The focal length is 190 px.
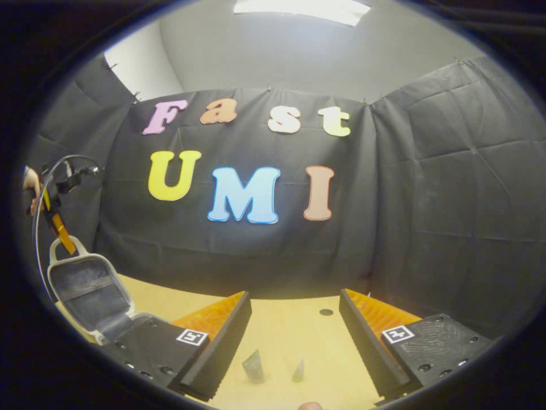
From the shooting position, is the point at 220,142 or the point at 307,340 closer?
the point at 307,340

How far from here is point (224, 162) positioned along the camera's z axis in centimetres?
78.9

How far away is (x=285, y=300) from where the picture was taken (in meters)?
0.668

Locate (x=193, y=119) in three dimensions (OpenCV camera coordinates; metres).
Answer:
(-0.403, -0.492, 0.789)

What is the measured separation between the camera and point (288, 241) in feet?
2.598

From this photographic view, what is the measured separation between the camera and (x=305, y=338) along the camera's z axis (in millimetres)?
402

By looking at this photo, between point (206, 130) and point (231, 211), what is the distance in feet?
1.519

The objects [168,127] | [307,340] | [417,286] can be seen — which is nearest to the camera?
[307,340]

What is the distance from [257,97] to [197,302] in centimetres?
108.7

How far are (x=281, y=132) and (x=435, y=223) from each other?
2.640 feet

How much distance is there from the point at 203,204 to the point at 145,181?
338 mm

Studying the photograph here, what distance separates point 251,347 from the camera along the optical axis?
0.345 m

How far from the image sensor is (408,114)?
0.639 m

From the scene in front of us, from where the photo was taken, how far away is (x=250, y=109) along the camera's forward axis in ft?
2.708

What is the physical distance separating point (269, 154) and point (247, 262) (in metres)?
0.540

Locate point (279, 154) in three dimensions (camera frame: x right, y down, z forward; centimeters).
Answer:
(2.6, -26.0, 81.2)

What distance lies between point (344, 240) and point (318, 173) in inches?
14.55

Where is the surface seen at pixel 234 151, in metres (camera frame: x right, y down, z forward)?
(-0.176, -0.272, 0.798)

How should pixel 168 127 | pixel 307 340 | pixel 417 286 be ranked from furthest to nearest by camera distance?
pixel 168 127 → pixel 417 286 → pixel 307 340

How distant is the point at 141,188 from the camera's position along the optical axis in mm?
721

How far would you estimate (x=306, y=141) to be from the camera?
0.827m

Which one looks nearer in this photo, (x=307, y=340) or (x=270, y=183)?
(x=307, y=340)

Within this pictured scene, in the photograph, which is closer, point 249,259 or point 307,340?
point 307,340
